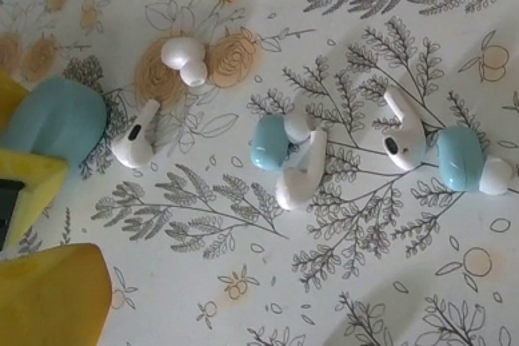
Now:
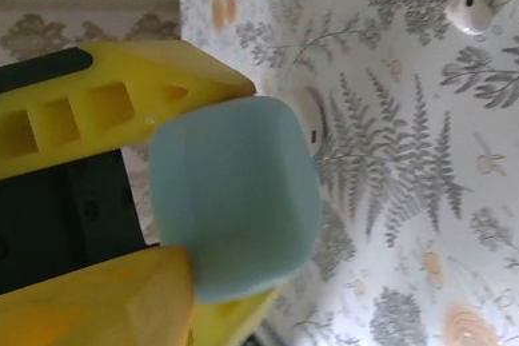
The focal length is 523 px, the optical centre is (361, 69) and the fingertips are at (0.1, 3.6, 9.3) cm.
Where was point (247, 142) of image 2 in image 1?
out of view
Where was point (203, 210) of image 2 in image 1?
out of view
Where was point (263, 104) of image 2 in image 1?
out of view
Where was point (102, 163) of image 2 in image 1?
out of view
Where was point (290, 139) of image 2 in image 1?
out of view
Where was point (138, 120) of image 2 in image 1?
out of view
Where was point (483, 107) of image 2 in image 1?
[128, 240]
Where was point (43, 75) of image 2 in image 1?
out of view
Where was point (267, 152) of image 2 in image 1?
out of view
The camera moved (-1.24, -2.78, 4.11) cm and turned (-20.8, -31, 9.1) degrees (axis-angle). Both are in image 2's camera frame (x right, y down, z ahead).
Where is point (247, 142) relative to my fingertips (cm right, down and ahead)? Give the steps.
In image 1: out of view, so can't triangulate
Estimated depth ≈ 10.1 cm
Right of the camera = (x - centre x) · depth / focal length = (247 - 361) · 10.1 / 523 = -2.2 cm
Down from the camera = (y - centre y) · depth / focal length = (142 - 69) · 10.1 / 523 = 1.4 cm
From the fingertips = (right, down, depth) - fingertips = (-2.2, 1.4, 10.1) - (0.1, 3.6, 9.3) = (-2.3, -2.2, 0.8) cm
Between the fingers? no
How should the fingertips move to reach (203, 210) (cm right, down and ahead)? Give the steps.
In image 1: out of view, so can't triangulate
Estimated depth ≈ 9.8 cm
Right of the camera = (x - centre x) · depth / focal length = (203 - 361) · 9.8 / 523 = -3.0 cm
Down from the camera = (y - centre y) · depth / focal length = (210 - 69) · 9.8 / 523 = 2.6 cm
From the fingertips = (right, down, depth) - fingertips = (-3.0, 2.6, 9.8) - (0.1, 3.6, 9.3) = (-3.1, -1.0, 0.5) cm
Between the fingers? maybe
